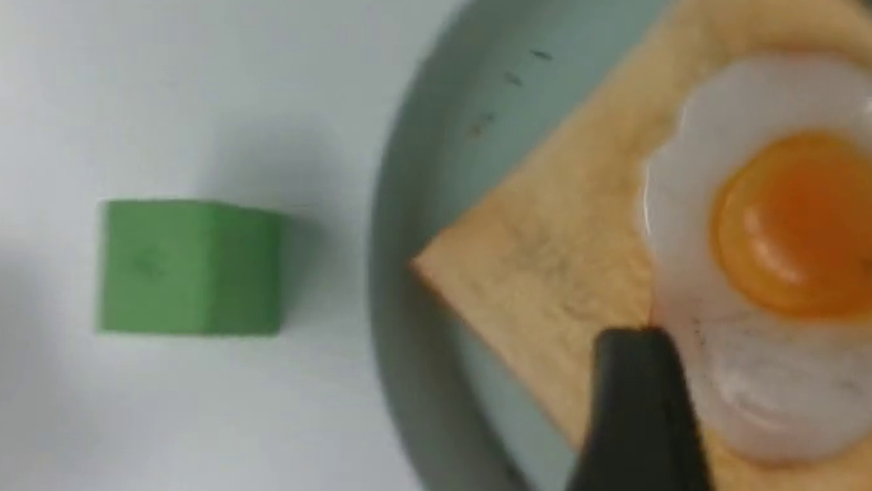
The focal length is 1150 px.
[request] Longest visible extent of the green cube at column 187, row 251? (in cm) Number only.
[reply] 4.7
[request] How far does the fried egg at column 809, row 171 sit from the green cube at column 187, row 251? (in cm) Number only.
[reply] 15.2
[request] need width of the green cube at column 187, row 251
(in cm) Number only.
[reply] 3.3
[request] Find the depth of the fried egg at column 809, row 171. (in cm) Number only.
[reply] 23.9
